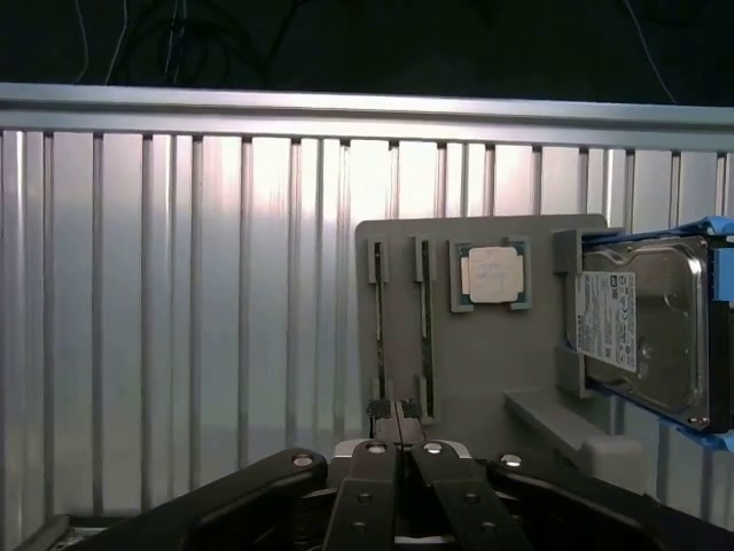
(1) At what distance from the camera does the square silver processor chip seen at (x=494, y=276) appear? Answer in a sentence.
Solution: The square silver processor chip seen at (x=494, y=276) lies at roughly 353 millimeters from the camera.
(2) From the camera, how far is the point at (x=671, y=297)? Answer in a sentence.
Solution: Judging by eye, the point at (x=671, y=297) is 242 millimeters from the camera.
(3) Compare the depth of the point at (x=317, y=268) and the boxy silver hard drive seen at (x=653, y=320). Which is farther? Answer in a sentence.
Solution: When the point at (x=317, y=268) and the boxy silver hard drive seen at (x=653, y=320) are compared by camera distance, the farther is the point at (x=317, y=268).
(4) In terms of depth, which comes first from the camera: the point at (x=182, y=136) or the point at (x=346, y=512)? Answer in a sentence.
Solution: Of the point at (x=182, y=136) and the point at (x=346, y=512), nearest the camera position is the point at (x=346, y=512).
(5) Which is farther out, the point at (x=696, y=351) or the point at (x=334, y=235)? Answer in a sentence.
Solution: In this photo, of the point at (x=696, y=351) and the point at (x=334, y=235), the more distant one is the point at (x=334, y=235).
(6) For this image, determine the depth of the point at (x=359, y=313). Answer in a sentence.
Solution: The distance from the camera to the point at (x=359, y=313) is 366 millimeters.
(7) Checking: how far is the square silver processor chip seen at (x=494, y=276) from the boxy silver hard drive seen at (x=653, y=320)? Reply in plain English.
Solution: Straight-line distance, the square silver processor chip seen at (x=494, y=276) to the boxy silver hard drive seen at (x=653, y=320): 119 millimeters.
